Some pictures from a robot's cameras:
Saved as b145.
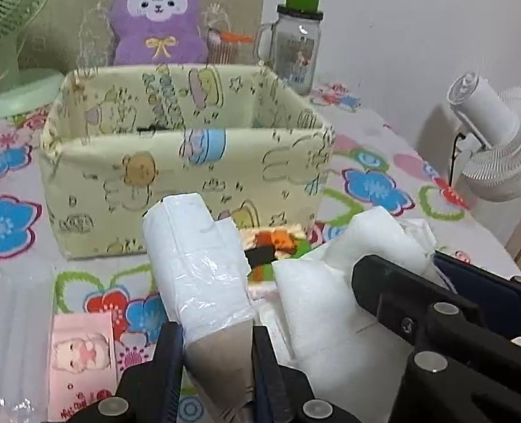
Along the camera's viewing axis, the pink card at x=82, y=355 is 0.191 m out.
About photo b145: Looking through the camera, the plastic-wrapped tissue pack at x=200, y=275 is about 0.126 m away.
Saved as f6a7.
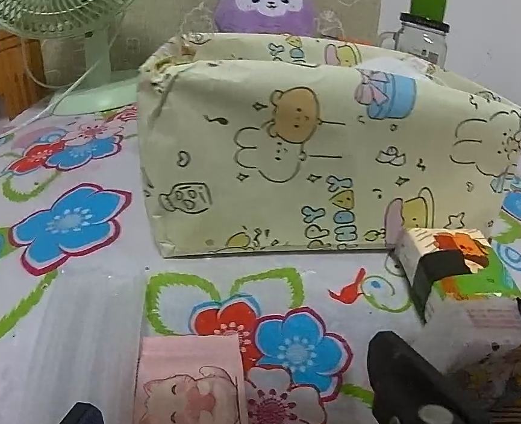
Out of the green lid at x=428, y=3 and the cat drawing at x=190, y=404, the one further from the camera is the green lid.
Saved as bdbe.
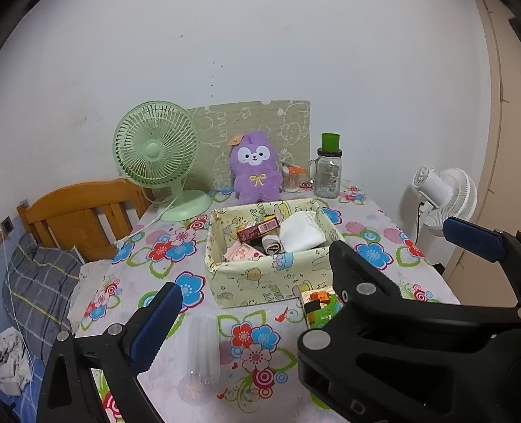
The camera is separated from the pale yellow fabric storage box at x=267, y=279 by 0.281 m.
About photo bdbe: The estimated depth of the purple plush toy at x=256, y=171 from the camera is 0.588 m.
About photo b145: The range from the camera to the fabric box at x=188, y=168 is 0.234 m.
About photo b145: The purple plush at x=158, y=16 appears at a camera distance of 0.498 m.
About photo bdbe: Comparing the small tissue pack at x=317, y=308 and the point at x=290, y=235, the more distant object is the point at x=290, y=235.
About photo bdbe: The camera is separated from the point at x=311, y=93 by 0.598 m.
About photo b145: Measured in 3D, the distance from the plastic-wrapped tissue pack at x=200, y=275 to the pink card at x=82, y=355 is 0.120 m.
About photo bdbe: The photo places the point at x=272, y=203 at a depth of 0.403 m.
